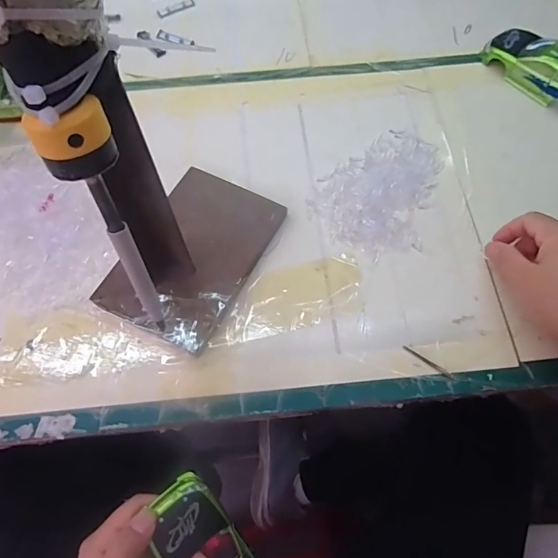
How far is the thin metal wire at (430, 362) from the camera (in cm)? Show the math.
Edge pixels: (403, 345), (453, 378)
Real span ~ 4.6 cm
Span in pixels = sqrt((453 - 403)**2 + (378 - 345)**2) = 60 px
Focal length ~ 440 px
Distance = focal length * real span / span in pixels = 440 * 4.6 / 60 = 33.7 cm
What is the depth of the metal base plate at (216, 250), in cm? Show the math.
Edge pixels: (234, 183), (143, 330)
Real span ~ 14.2 cm
Span in pixels = sqrt((234 - 143)**2 + (330 - 183)**2) = 173 px
Distance = focal length * real span / span in pixels = 440 * 14.2 / 173 = 36.1 cm
